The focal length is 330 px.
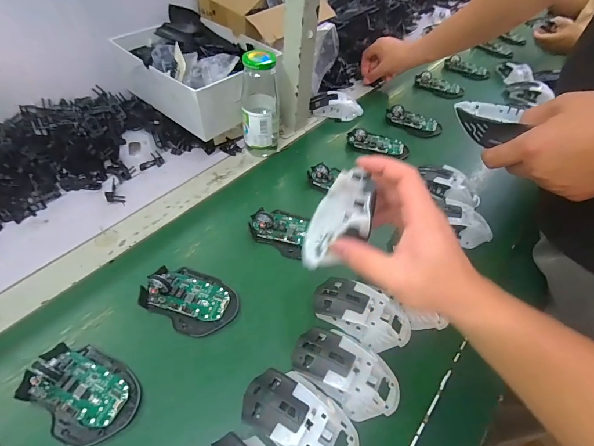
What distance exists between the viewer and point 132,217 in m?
0.481

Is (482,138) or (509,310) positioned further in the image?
(482,138)

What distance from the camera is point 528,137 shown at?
31.1 cm

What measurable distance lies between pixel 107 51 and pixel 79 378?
0.529m

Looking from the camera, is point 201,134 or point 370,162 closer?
point 370,162

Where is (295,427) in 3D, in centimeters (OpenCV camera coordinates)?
(-0.1, 18.4, 29.3)

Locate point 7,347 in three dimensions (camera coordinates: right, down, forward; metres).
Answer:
(-0.316, 0.136, 0.356)

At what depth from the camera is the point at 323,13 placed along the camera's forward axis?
68.6cm

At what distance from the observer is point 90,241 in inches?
17.70

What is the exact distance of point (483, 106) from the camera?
39.4 cm

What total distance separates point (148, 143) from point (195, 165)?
0.279ft

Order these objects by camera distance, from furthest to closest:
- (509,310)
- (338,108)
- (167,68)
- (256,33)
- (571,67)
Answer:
(338,108), (256,33), (167,68), (571,67), (509,310)

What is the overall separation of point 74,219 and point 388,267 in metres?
0.444

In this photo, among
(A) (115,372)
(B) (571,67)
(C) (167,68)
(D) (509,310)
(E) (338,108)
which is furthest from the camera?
(E) (338,108)

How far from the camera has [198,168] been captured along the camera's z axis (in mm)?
570

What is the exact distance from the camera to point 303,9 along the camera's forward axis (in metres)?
0.474

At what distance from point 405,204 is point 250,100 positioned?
1.184ft

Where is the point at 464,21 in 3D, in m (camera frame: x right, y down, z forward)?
(0.316, -0.379, 0.616)

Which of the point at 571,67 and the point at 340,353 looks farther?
the point at 571,67

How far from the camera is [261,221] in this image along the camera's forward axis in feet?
1.530

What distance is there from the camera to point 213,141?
1.927ft

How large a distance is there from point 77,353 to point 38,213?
0.788ft

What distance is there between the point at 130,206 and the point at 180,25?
366 mm
